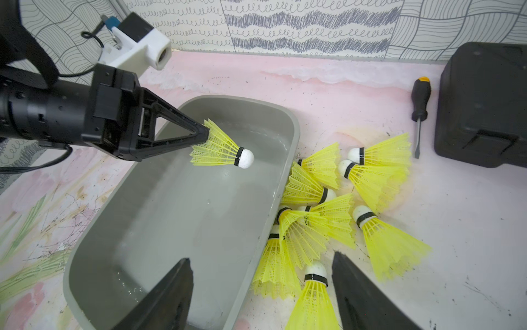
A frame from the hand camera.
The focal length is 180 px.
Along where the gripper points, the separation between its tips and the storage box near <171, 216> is one hundred eighty-two millimetres.
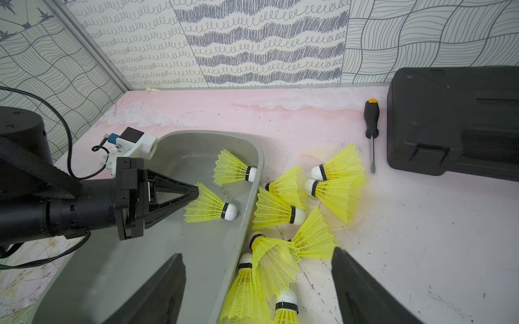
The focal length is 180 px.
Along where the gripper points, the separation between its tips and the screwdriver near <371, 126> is two hundred sixty-four millimetres.
